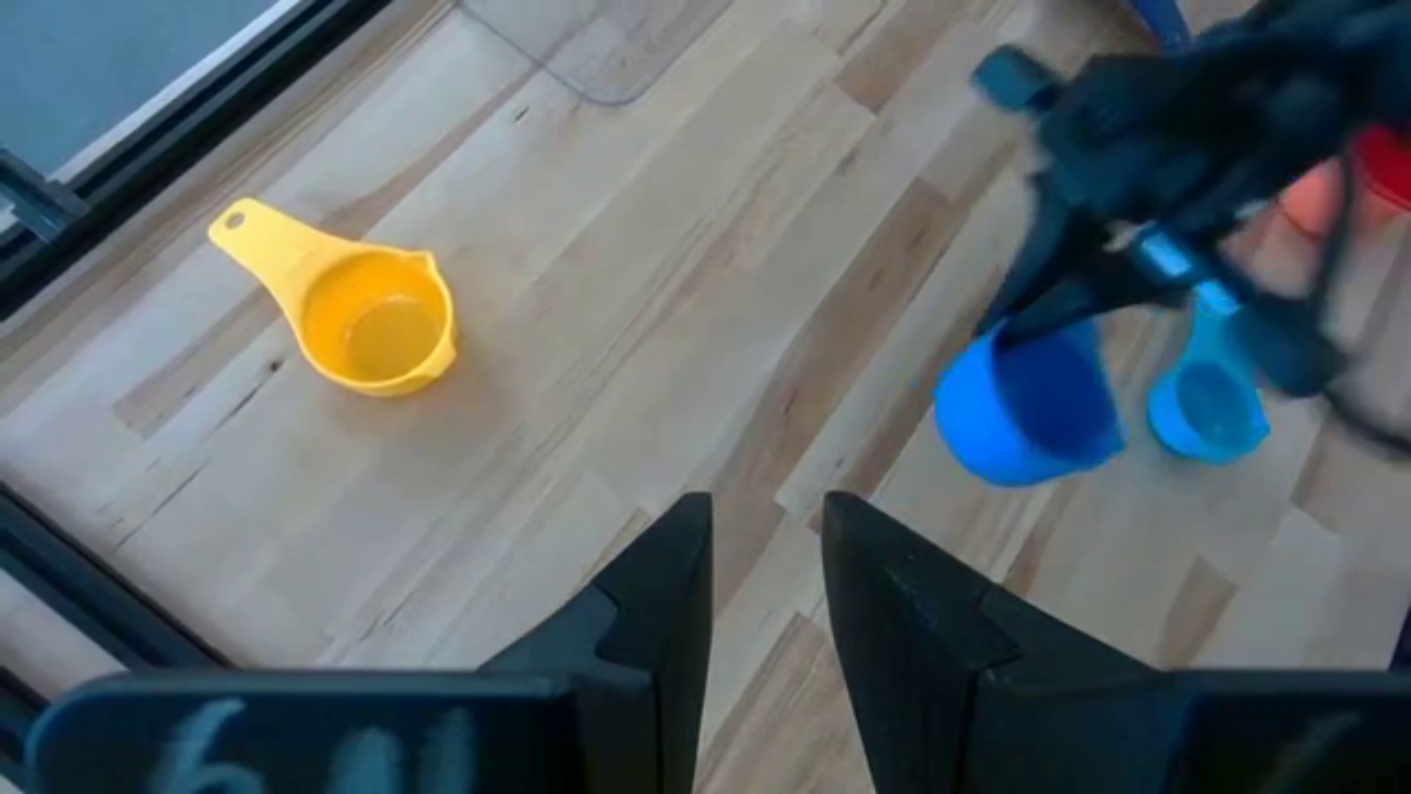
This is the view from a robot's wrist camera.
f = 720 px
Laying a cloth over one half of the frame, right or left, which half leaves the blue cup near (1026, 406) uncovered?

Left.

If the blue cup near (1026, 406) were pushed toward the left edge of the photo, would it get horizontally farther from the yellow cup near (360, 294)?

No.

